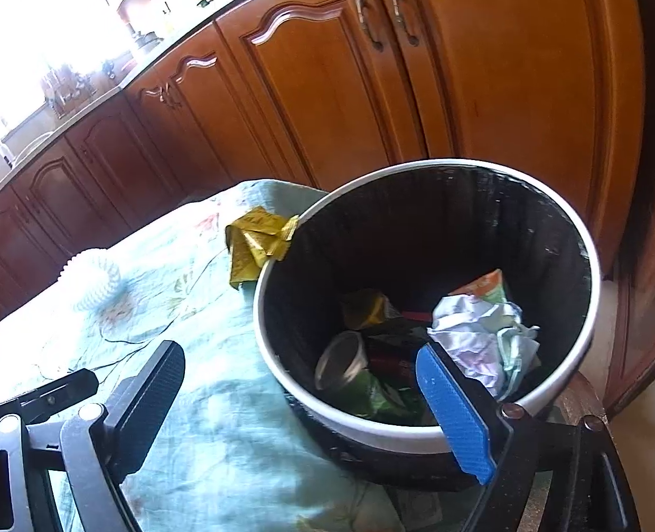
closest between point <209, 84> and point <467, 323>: Point <467, 323>.
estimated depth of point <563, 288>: 17cm.
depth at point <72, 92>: 120cm.
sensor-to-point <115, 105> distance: 119cm.
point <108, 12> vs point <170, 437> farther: Point <108, 12>.
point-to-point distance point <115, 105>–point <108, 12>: 78cm.
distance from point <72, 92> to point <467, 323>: 208cm.
